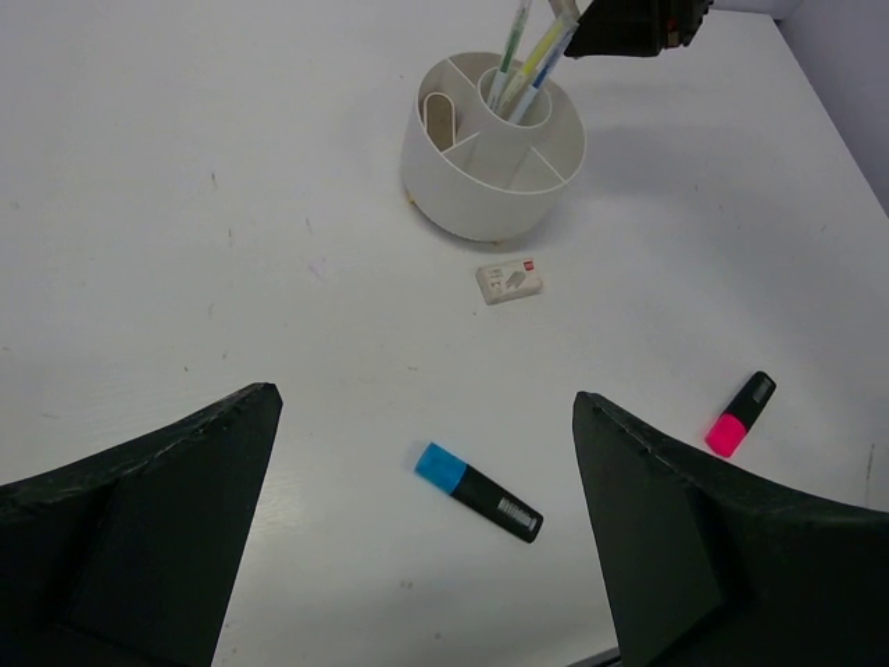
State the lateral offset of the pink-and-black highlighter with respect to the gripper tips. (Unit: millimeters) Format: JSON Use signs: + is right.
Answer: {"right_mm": 269}
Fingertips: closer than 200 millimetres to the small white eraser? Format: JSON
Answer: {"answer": false}
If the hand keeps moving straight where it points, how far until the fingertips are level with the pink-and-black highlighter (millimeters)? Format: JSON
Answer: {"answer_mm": 173}
